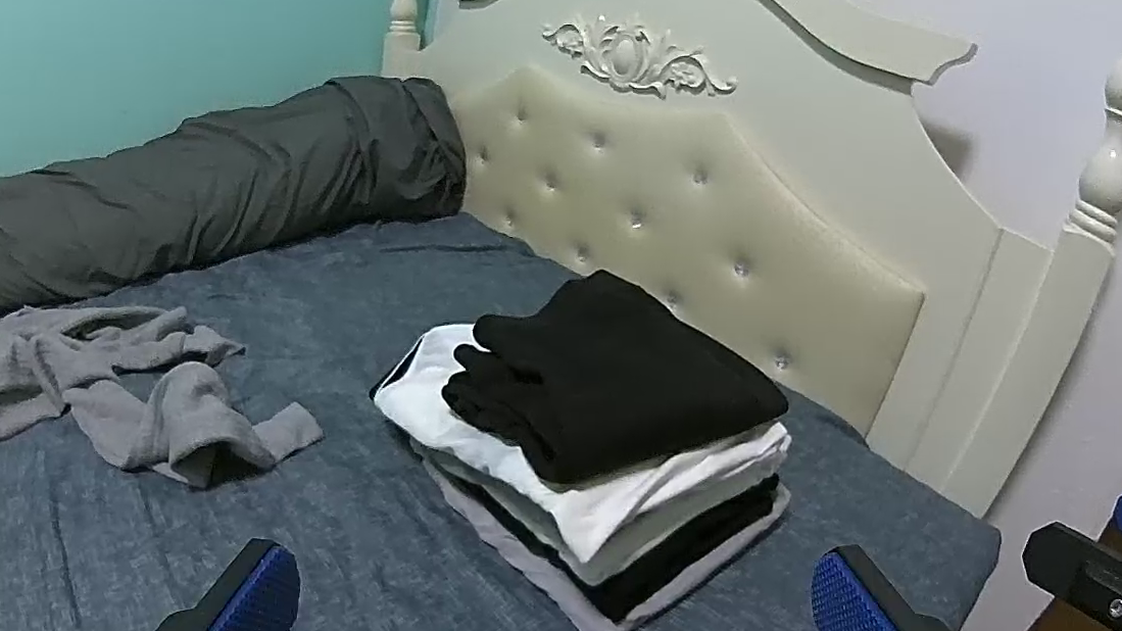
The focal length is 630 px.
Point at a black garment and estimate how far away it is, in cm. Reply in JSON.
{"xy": [599, 383], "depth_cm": 47.9}
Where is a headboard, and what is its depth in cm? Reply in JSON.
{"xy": [673, 106], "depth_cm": 84.6}
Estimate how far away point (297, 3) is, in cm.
114.2
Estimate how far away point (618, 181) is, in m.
0.95
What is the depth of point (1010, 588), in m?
0.70
